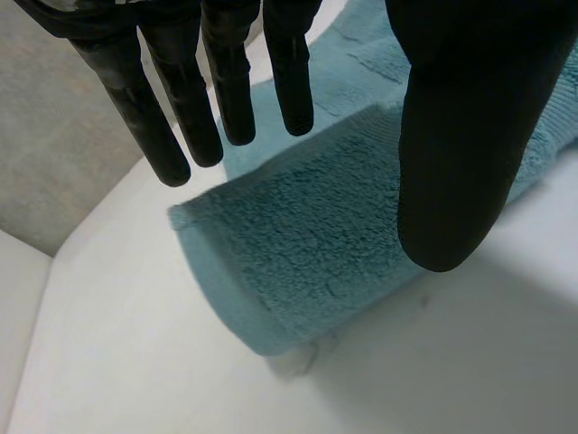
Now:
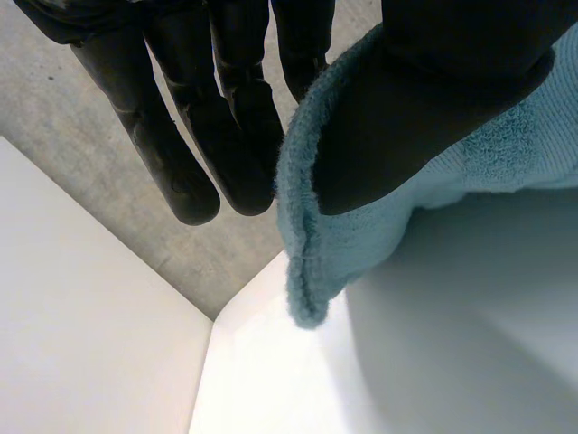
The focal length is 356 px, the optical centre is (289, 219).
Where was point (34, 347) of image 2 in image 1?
out of view
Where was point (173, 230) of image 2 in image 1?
out of view
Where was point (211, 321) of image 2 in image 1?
[50, 257]
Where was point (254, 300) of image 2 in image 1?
[94, 228]
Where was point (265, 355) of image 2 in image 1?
[100, 272]
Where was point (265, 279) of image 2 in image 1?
[106, 206]
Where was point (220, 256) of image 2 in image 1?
[51, 187]
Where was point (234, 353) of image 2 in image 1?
[72, 280]
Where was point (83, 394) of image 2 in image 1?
out of view
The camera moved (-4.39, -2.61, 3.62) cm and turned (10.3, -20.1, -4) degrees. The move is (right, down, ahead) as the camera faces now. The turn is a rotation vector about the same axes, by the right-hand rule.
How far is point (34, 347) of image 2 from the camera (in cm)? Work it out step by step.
Match in image 1: out of view, so can't triangulate
Estimated depth ≈ 33.8 cm
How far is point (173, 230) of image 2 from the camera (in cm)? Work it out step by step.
Match in image 1: out of view, so can't triangulate
Estimated depth ≈ 62.9 cm
